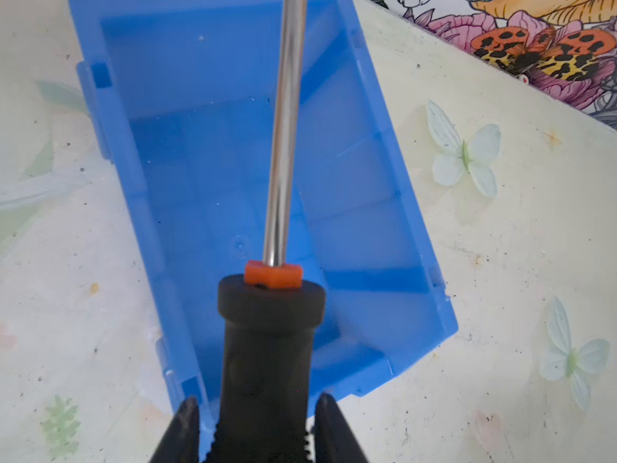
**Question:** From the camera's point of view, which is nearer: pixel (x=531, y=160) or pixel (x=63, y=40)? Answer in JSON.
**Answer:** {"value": "pixel (x=63, y=40)"}

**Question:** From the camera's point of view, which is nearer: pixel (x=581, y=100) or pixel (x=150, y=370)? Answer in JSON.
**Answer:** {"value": "pixel (x=150, y=370)"}

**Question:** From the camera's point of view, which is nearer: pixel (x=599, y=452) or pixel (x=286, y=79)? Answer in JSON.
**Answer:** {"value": "pixel (x=286, y=79)"}

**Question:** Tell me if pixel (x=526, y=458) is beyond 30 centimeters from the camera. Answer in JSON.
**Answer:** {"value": true}

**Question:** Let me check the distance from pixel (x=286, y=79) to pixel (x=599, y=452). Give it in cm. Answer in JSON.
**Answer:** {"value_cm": 53.7}

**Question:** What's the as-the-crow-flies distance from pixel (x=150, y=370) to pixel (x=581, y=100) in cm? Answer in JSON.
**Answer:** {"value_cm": 61.1}

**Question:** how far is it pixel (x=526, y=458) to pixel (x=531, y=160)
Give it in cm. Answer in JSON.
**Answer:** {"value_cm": 29.7}

